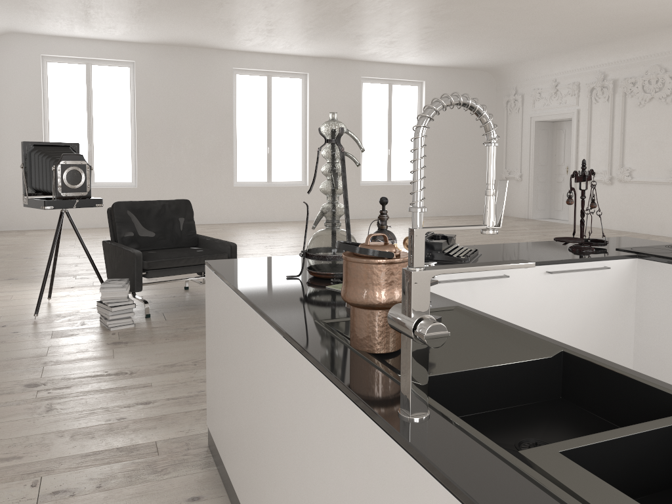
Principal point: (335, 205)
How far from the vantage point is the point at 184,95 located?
12.5m

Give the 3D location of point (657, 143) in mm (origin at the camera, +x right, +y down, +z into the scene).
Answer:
(6179, -1197, 11159)

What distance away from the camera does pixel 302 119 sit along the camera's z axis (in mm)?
13680

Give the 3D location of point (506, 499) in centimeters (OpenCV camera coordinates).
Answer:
(23, 40, 78)

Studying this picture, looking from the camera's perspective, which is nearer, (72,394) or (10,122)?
(72,394)

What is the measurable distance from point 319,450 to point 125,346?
3.30 meters

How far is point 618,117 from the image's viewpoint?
12.0m

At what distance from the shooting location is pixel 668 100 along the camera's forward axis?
10.9 meters

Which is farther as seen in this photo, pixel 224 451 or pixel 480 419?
pixel 224 451

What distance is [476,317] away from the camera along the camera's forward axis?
171 cm

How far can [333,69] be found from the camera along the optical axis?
1373cm

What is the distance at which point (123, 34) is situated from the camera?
36.9 ft

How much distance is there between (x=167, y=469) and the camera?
2.53 meters

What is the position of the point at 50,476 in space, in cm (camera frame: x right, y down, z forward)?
(-121, 115, 247)

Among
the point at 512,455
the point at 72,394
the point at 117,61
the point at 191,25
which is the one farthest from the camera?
the point at 117,61

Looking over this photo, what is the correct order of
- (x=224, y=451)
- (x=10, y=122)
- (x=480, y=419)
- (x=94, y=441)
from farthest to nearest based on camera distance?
(x=10, y=122), (x=94, y=441), (x=224, y=451), (x=480, y=419)

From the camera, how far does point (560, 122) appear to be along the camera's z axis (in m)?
14.2

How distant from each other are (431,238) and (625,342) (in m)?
1.13

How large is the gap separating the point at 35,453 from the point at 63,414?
423 mm

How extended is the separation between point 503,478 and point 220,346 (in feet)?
5.64

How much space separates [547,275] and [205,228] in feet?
32.3

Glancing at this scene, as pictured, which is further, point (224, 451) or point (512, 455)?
point (224, 451)

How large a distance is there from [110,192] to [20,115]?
7.28ft
